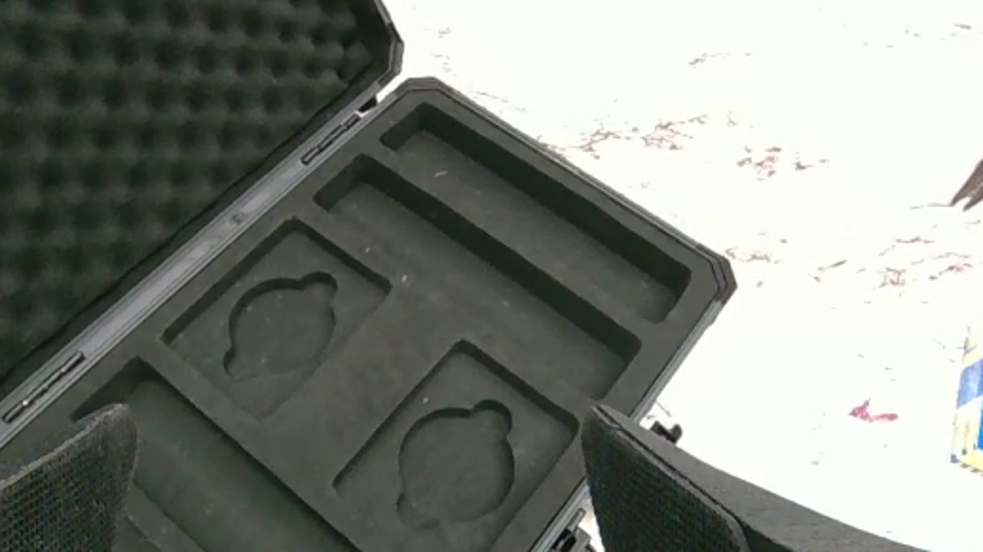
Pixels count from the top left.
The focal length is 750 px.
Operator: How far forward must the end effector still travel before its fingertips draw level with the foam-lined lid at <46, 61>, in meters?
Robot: approx. 0.216 meters
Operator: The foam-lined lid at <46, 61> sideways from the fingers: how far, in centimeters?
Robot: left by 14.5 centimeters
